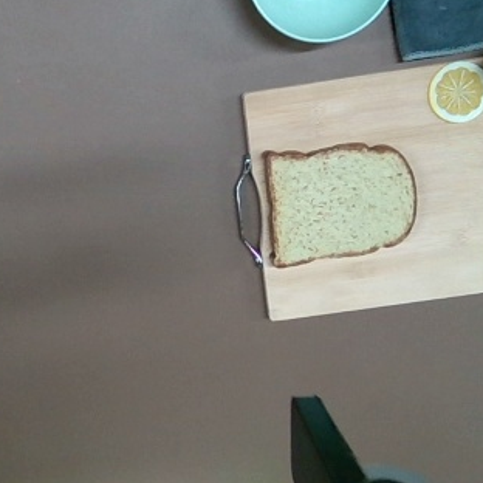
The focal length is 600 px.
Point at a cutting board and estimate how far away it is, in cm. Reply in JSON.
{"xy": [441, 260], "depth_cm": 60.8}
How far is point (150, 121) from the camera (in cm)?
58.9
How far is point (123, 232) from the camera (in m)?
0.612
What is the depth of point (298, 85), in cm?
57.5
